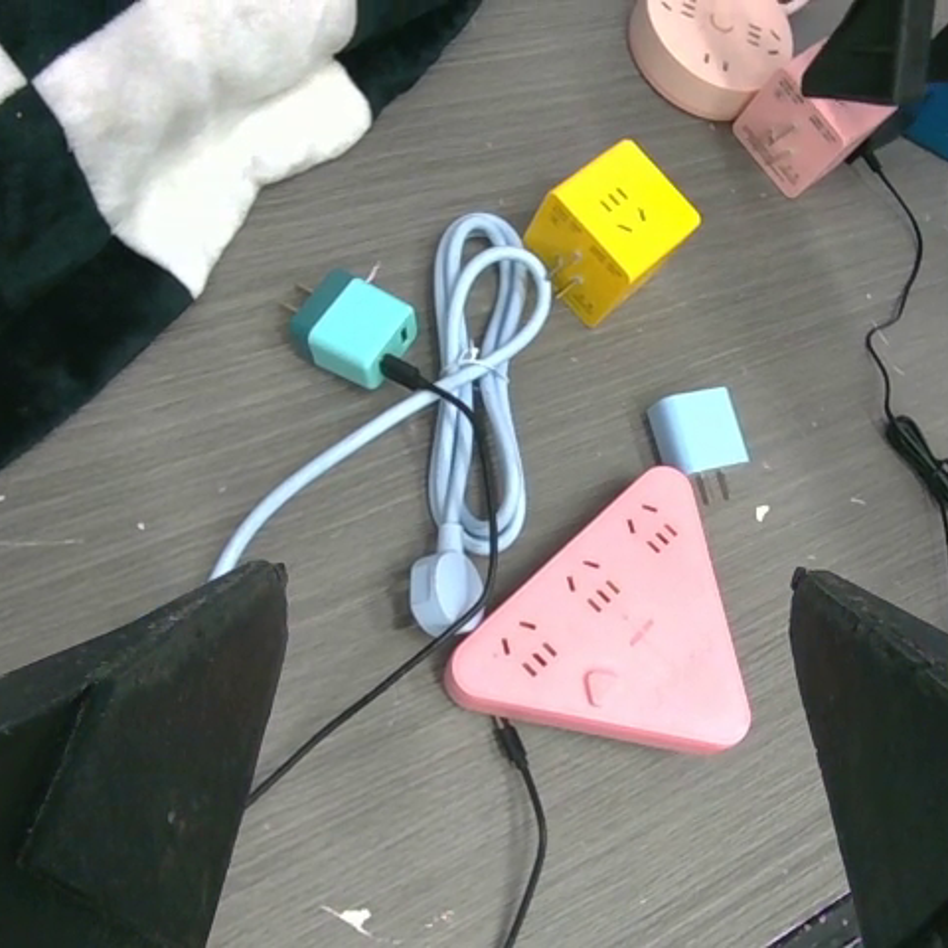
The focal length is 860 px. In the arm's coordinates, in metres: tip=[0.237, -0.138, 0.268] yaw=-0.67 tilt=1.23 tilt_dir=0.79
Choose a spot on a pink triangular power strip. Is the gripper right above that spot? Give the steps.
Pink triangular power strip: at (601, 656)
Spot straight below the gripper: (374, 695)
Error right in the image ≈ 0.096 m
Error up in the image ≈ 0.019 m
Image right, in the arm's axes = (cos(yaw), sin(yaw)) = (cos(-0.67), sin(-0.67)) = (0.784, -0.621)
Image up, in the arm's axes = (-sin(yaw), cos(yaw)) = (0.621, 0.784)
Move = error right * image right + error up * image up = 0.096 * (0.784, -0.621) + 0.019 * (0.621, 0.784) = (0.087, -0.045) m
Goal = tip + move = (0.237, -0.138) + (0.087, -0.045) = (0.324, -0.183) m
Distance to move = sqrt(0.087^2 + (-0.045)^2) = 0.098 m
Lined up (within 0.02 m)? 0.098 >= 0.02, so no
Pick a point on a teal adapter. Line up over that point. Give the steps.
Teal adapter: at (356, 320)
Spot straight below the gripper: (374, 695)
Error right in the image ≈ -0.022 m
Error up in the image ≈ 0.164 m
Image right, in the arm's axes = (cos(yaw), sin(yaw)) = (cos(-0.67), sin(-0.67)) = (0.784, -0.621)
Image up, in the arm's axes = (-sin(yaw), cos(yaw)) = (0.621, 0.784)
Move = error right * image right + error up * image up = -0.022 * (0.784, -0.621) + 0.164 * (0.621, 0.784) = (0.085, 0.142) m
Goal = tip + move = (0.237, -0.138) + (0.085, 0.142) = (0.322, 0.004) m
Distance to move = sqrt(0.085^2 + 0.142^2) = 0.165 m
Lined up before moving (within 0.02 m)? 0.165 >= 0.02, so no
